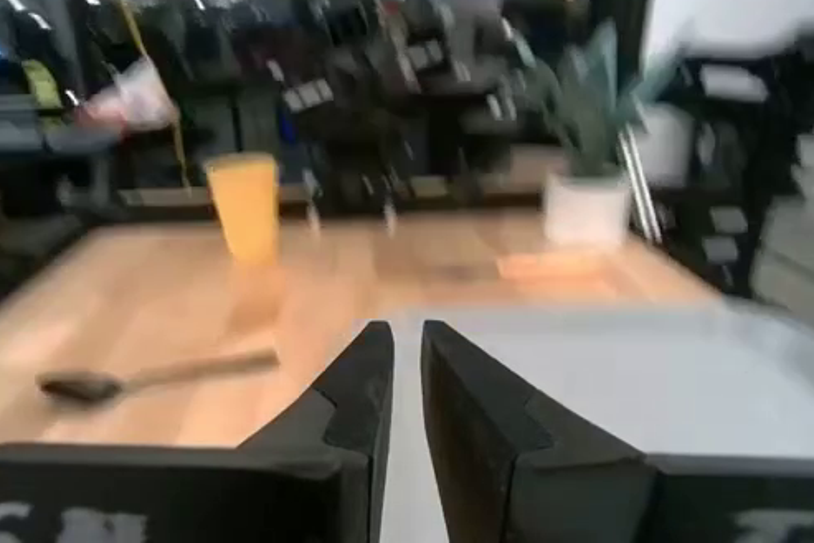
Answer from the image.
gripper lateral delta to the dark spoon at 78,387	Left by 21.8 cm.
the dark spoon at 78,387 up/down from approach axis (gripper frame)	Down by 17.4 cm.
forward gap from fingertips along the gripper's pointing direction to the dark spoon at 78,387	24.0 cm.
